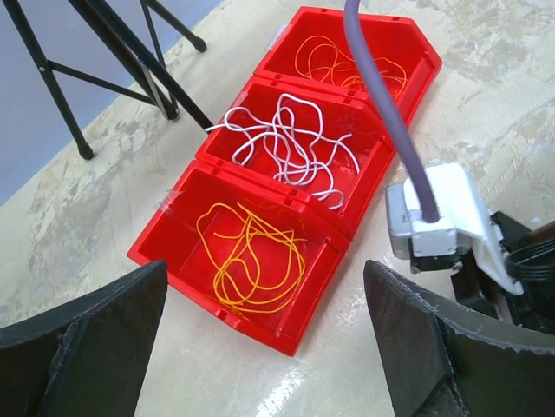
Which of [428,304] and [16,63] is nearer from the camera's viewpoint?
[428,304]

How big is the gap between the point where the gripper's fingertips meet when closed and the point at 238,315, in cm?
14.7

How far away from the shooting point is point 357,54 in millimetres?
153

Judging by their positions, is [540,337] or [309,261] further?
[309,261]

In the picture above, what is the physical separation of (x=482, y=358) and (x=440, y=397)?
23mm

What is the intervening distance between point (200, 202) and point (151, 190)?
4.87 inches

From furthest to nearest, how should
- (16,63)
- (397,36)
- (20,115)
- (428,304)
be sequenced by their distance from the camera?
1. (20,115)
2. (16,63)
3. (397,36)
4. (428,304)

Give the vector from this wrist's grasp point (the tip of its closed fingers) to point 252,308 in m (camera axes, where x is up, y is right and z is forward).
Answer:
(-0.075, -0.023, 0.197)

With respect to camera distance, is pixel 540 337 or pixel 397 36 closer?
pixel 540 337

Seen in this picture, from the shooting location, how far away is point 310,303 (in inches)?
12.05

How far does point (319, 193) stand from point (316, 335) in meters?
0.151

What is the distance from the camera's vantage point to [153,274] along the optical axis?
129 millimetres

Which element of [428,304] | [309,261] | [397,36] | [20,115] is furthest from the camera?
[20,115]

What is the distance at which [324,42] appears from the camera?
42.8 centimetres

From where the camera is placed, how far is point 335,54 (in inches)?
17.12

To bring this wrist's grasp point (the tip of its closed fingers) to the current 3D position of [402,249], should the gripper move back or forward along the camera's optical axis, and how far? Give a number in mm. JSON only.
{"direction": "forward", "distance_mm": 25}

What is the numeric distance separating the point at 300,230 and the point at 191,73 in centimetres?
35.8

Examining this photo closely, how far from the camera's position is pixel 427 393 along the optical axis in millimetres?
86

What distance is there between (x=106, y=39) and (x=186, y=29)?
0.167 meters

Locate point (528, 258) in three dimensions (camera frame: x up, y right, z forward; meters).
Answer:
(-0.026, 0.135, 0.183)

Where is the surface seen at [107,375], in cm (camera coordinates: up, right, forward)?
(-4.7, -5.0, 9.5)

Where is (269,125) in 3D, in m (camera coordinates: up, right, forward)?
(0.100, -0.016, 0.396)

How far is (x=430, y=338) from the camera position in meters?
0.084

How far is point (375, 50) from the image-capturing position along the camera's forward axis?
402mm

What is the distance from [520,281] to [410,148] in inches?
3.95

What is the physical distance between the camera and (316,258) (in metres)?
0.313

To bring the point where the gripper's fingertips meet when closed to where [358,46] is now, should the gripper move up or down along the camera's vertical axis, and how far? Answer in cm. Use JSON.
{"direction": "up", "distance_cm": 9.9}
